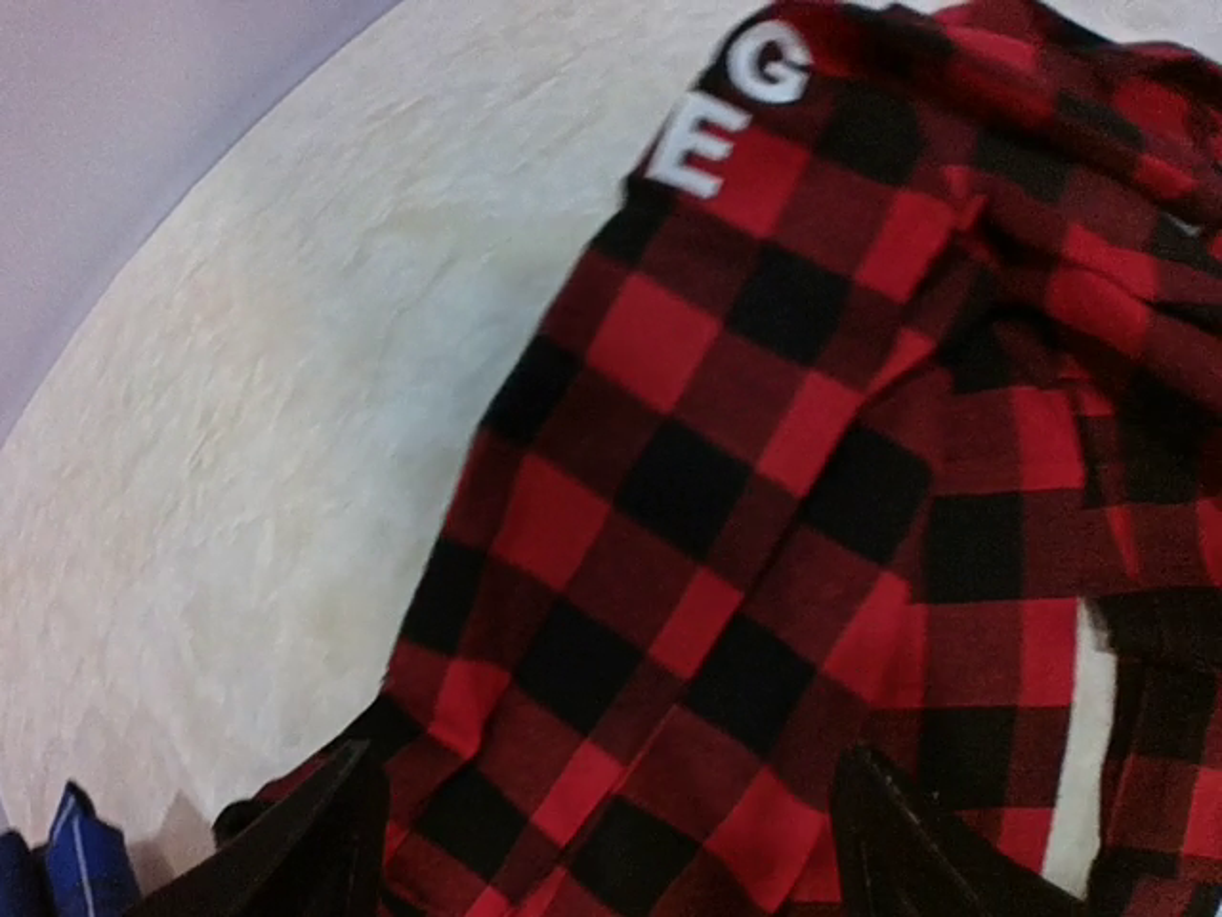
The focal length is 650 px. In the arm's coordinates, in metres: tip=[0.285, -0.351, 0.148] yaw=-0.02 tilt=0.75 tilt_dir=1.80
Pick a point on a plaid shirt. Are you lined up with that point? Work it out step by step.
Plaid shirt: pixel (764, 497)
Spot straight below the gripper: (696, 699)
Offset right in the picture ≈ 0.027 m
Offset up in the picture ≈ 0.070 m
Picture right, in the arm's axes = (cos(yaw), sin(yaw)) = (cos(-0.02), sin(-0.02)) = (1.000, -0.020)
Picture up, in the arm's axes = (-sin(yaw), cos(yaw)) = (0.020, 1.000)
Move = offset right × picture right + offset up × picture up = 0.027 × (1.000, -0.020) + 0.070 × (0.020, 1.000) = (0.028, 0.069) m
New position = tip + move = (0.285, -0.351) + (0.028, 0.069) = (0.313, -0.282) m
Distance to move = √(0.028² + 0.069²) = 0.074 m
Lined up (within 0.02 m)? 0.074 ≥ 0.02, so no
